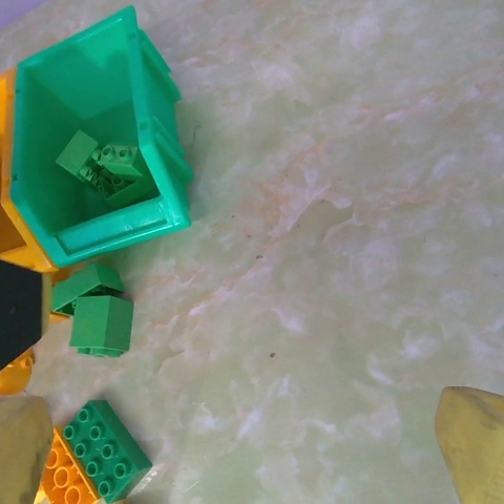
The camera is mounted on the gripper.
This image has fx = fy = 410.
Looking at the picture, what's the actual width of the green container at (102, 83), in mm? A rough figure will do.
137 mm
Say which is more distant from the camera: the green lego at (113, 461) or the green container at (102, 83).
The green container
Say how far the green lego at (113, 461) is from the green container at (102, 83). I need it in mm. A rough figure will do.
318 mm
